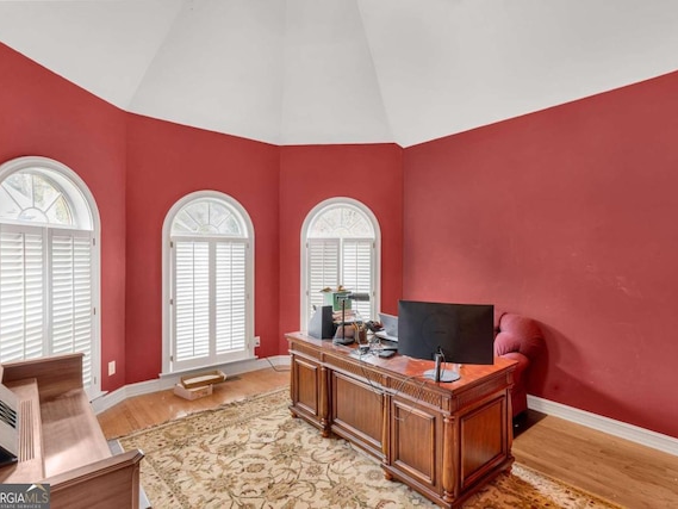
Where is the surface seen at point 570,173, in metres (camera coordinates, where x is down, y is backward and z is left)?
(-0.79, -3.37, -2.26)

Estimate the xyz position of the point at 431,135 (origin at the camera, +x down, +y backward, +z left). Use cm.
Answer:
(-153, -451, -120)

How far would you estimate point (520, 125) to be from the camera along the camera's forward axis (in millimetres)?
3744

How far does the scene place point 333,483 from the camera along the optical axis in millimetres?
2452

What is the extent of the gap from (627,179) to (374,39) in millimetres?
2824

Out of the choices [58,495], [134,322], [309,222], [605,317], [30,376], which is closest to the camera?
[58,495]

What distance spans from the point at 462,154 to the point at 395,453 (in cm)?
337

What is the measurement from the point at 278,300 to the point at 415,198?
2.38 meters

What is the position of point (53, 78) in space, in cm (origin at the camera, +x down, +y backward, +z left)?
(-150, -316, 243)

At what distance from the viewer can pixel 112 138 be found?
3814 mm

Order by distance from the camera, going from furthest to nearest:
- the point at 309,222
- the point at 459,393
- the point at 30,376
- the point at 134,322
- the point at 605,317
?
1. the point at 309,222
2. the point at 134,322
3. the point at 605,317
4. the point at 30,376
5. the point at 459,393

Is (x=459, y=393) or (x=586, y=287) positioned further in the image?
(x=586, y=287)

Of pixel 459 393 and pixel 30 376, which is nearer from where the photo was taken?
pixel 459 393

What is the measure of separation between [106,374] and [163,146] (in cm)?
256

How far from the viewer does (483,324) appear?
209cm

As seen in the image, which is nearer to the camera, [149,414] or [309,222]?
[149,414]

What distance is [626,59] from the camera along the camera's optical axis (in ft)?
9.32

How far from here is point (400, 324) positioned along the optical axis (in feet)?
7.56

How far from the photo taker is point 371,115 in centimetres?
459

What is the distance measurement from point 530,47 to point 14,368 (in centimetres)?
470

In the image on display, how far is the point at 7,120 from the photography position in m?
2.82

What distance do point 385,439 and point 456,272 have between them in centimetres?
244

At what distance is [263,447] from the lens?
9.61 ft
